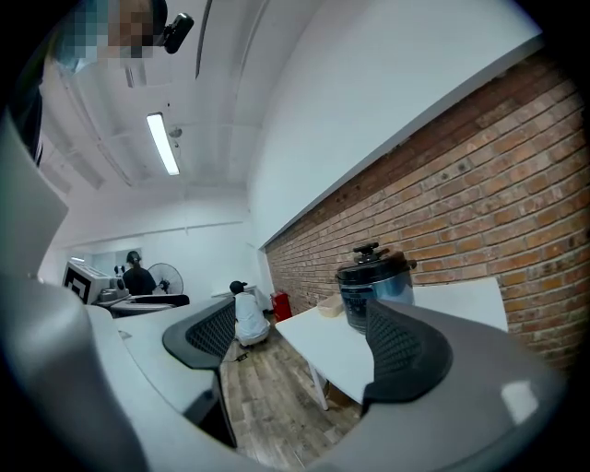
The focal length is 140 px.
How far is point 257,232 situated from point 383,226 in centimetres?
234.8

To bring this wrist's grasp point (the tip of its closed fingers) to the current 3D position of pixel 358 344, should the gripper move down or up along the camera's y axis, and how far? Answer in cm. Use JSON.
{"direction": "down", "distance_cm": 28.0}

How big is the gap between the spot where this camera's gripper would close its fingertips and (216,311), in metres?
0.058

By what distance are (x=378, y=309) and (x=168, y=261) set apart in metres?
3.352

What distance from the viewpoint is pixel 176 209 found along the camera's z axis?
8.083ft

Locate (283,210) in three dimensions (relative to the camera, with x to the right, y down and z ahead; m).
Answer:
(-0.144, -0.227, 1.478)

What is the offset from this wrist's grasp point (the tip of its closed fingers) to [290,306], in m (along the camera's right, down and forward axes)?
(-0.088, 1.135, 1.945)

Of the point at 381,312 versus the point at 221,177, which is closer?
the point at 381,312

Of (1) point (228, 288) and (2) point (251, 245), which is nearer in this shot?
(1) point (228, 288)

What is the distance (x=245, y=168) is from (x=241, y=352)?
332.9cm

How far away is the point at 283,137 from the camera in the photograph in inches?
50.51

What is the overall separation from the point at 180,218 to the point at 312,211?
2.880 meters

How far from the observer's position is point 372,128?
0.511 m

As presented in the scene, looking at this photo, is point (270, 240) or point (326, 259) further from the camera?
point (270, 240)

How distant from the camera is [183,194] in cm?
261.2

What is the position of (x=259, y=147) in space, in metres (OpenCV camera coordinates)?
(-0.616, -1.383, 2.057)

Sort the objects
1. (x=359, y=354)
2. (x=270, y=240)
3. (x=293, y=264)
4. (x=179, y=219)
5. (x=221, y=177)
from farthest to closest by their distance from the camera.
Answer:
1. (x=221, y=177)
2. (x=179, y=219)
3. (x=270, y=240)
4. (x=293, y=264)
5. (x=359, y=354)

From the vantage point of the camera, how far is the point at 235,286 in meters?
1.802

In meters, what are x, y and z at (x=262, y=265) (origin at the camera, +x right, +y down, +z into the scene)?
(-0.737, 0.710, 2.874)

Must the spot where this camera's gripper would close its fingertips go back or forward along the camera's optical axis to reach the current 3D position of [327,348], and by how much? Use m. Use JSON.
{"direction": "forward", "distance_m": 0.242}

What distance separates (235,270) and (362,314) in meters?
2.804

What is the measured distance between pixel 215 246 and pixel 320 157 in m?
2.688

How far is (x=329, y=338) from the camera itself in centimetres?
40.3

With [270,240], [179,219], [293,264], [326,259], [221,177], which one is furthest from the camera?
[221,177]

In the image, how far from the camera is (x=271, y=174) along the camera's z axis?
1.691 metres

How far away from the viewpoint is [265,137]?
1.747m

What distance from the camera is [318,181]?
0.920 meters
